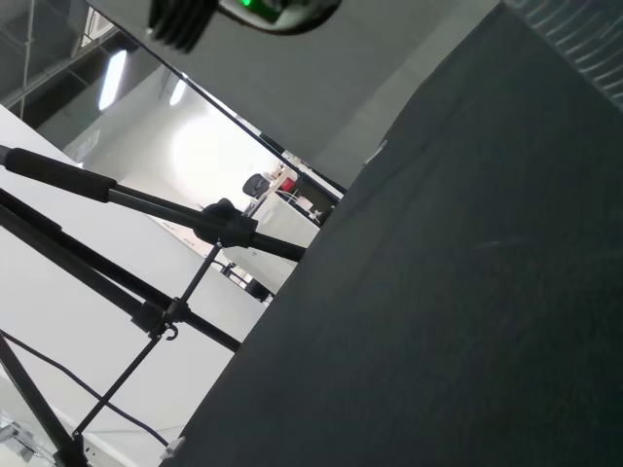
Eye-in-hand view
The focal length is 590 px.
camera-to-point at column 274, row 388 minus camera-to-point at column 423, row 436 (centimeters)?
Close to 18.4 cm.

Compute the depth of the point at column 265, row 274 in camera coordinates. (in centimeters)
The depth is 276.9 cm.

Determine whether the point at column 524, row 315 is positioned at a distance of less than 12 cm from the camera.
no

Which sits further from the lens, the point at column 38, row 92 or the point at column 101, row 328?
The point at column 38, row 92 is more distant.

